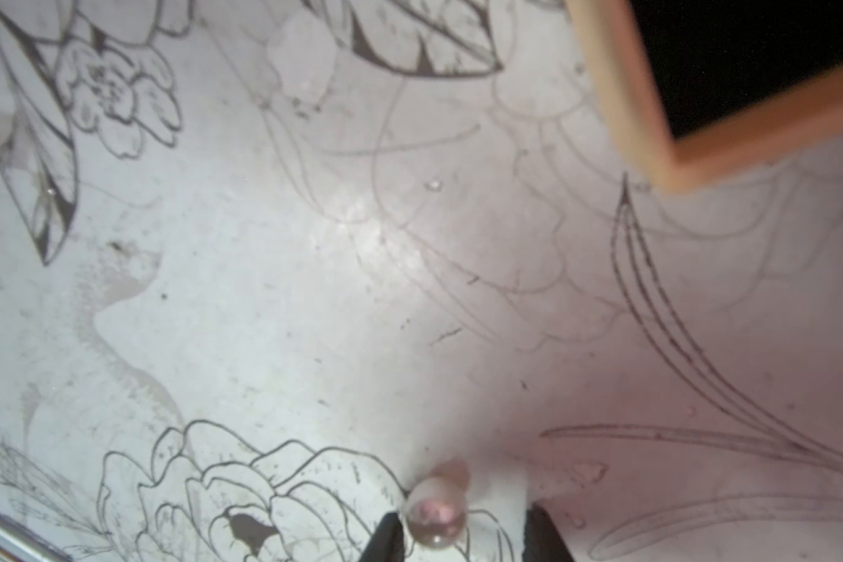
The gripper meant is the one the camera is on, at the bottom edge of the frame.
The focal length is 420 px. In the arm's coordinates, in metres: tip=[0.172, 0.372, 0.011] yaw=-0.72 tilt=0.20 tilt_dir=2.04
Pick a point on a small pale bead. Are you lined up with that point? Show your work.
Small pale bead: at (437, 509)
Going straight down, the gripper lands at: (464, 537)
Error right in the picture ≈ -0.007 m
Error up in the picture ≈ 0.008 m
Picture right, in the arm's axes = (cos(yaw), sin(yaw)) = (cos(-0.72), sin(-0.72)) = (0.752, -0.659)
Picture up, in the arm's axes = (-sin(yaw), cos(yaw)) = (0.659, 0.752)
Move = error right × picture right + error up × picture up = -0.007 × (0.752, -0.659) + 0.008 × (0.659, 0.752) = (0.000, 0.011) m
New position = tip + move = (0.172, 0.372) + (0.000, 0.011) = (0.172, 0.383) m
Distance to move = √(0.000² + 0.011²) = 0.011 m
Lined up (within 0.02 m)? 0.011 < 0.02, so yes
